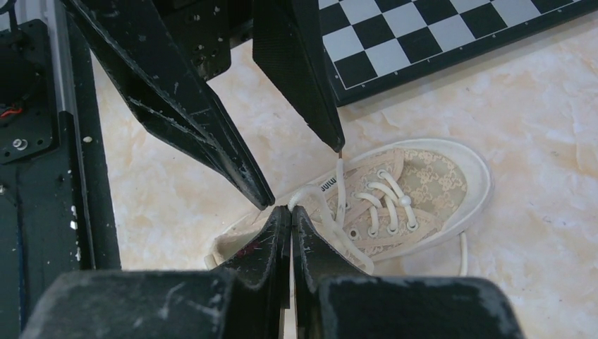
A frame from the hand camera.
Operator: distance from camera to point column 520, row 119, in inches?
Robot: 11.8 in
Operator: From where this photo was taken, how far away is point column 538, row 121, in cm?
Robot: 29.8 cm
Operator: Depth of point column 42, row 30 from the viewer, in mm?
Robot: 401 mm
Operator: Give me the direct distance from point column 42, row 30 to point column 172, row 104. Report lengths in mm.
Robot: 439 mm
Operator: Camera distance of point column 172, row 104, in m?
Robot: 0.117 m
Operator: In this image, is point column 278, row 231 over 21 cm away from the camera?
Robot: no
